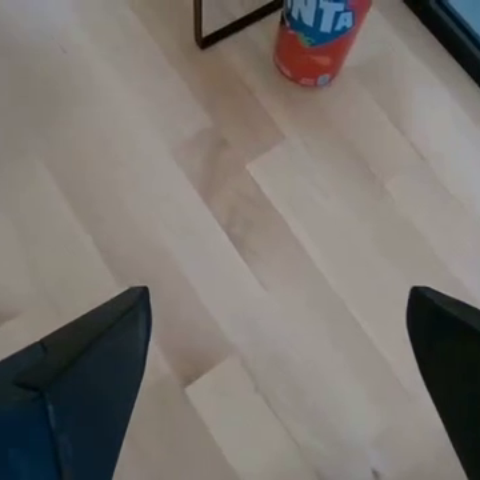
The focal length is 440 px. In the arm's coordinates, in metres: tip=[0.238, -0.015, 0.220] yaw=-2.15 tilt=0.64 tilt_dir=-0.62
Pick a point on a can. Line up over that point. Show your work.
Can: pixel (320, 22)
Spot straight below the gripper: (245, 348)
Offset right in the image ≈ 0.053 m
Offset up in the image ≈ 0.230 m
Image right, in the arm's axes = (cos(yaw), sin(yaw)) = (cos(-2.15), sin(-2.15)) = (-0.547, -0.837)
Image up, in the arm's axes = (-sin(yaw), cos(yaw)) = (0.837, -0.547)
Move = offset right × image right + offset up × image up = 0.053 × (-0.547, -0.837) + 0.230 × (0.837, -0.547) = (0.164, -0.170) m
New position = tip + move = (0.238, -0.015) + (0.164, -0.170) = (0.402, -0.185) m
Distance to move = √(0.164² + (-0.170)²) = 0.236 m
Already lined up (within 0.02 m)? 0.236 ≥ 0.02, so no
